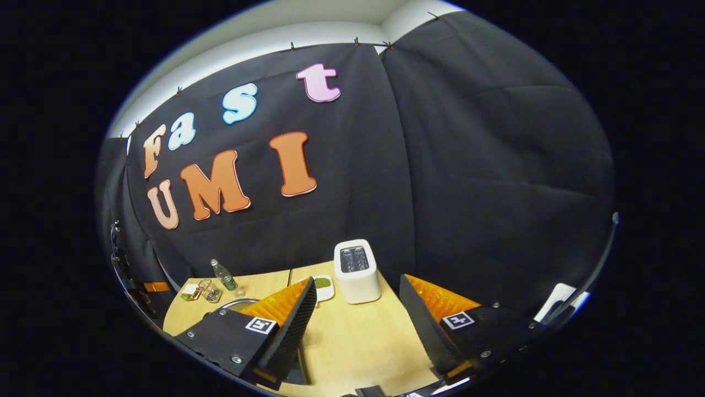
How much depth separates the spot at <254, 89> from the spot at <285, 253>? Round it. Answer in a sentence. From the viewpoint, the spot at <285, 253> is farther than the spot at <254, 89> by approximately 10 inches.
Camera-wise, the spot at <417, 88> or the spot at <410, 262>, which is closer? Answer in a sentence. For the spot at <417, 88> versus the spot at <410, 262>, closer to the camera is the spot at <417, 88>.
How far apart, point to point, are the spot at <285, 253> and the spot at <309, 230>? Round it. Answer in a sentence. A string stretched from the spot at <285, 253> to the spot at <309, 230> would measure 8 inches.
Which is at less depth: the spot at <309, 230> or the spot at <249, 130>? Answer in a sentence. Of the spot at <309, 230> and the spot at <249, 130>, nearest the camera position is the spot at <249, 130>.
